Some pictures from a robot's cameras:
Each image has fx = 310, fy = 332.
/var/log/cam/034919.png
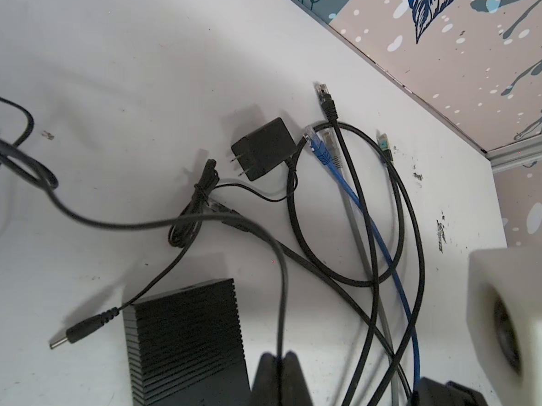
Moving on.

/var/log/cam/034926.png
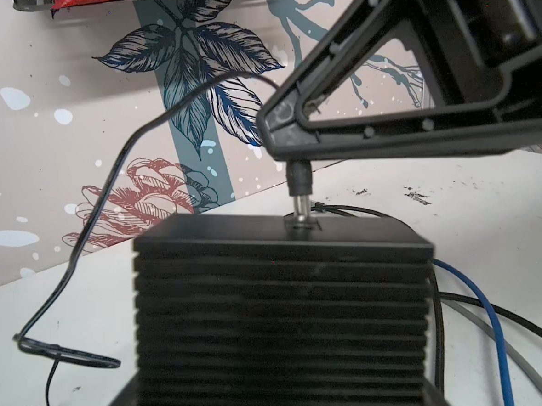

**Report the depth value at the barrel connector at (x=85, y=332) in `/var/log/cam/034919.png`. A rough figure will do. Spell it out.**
Eighteen centimetres.

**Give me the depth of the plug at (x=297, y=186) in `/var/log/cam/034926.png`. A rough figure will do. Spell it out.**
Ten centimetres.

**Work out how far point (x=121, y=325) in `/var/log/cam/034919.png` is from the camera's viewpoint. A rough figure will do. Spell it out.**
Twenty centimetres.

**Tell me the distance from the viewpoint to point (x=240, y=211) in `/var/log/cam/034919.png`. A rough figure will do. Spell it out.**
Twenty-seven centimetres.

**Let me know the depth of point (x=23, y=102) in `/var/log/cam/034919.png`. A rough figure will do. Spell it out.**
Nineteen centimetres.

